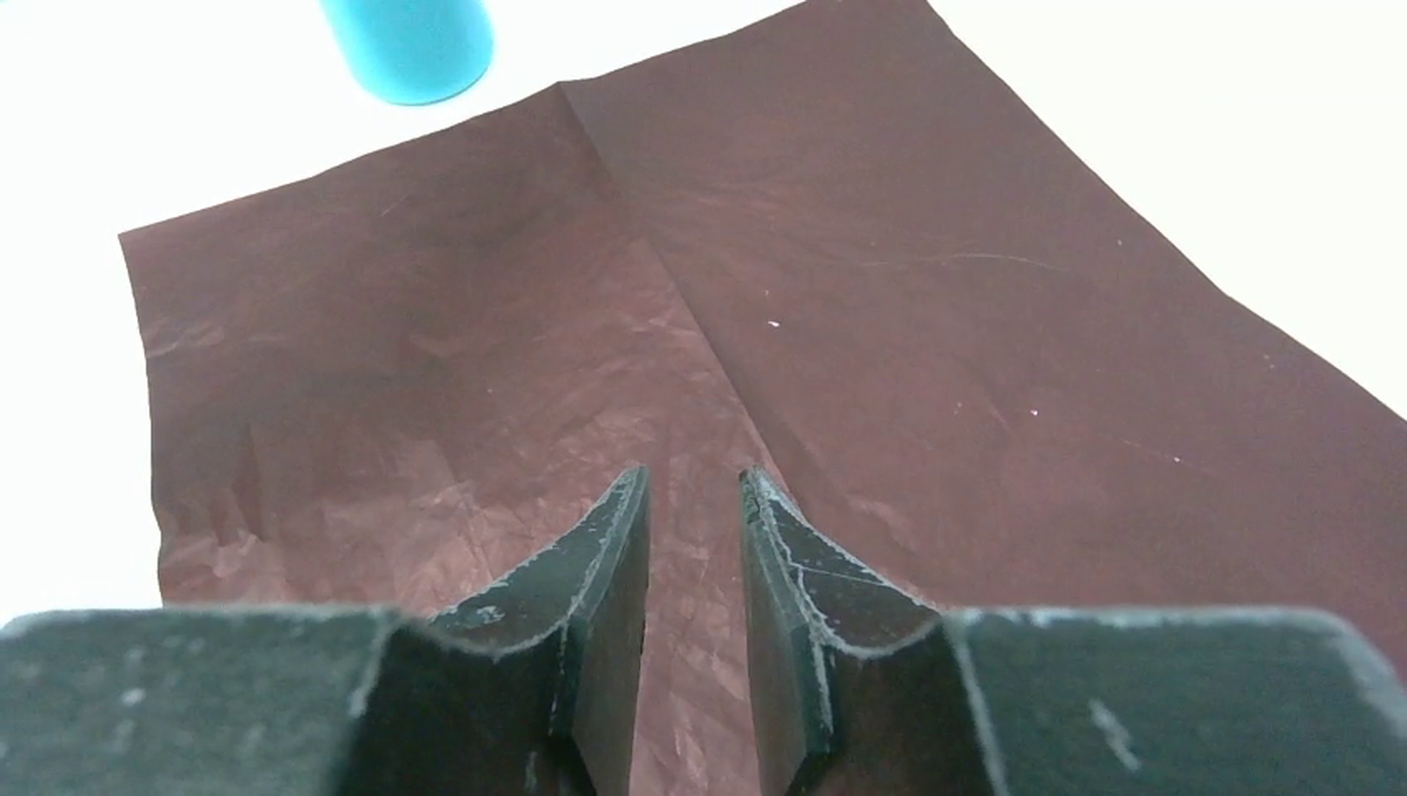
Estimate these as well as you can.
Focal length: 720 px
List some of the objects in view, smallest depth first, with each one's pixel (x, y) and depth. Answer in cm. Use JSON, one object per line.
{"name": "brown plastic sheet", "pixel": [820, 244], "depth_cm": 40.4}
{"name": "light blue cup", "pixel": [402, 52], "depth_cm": 42.2}

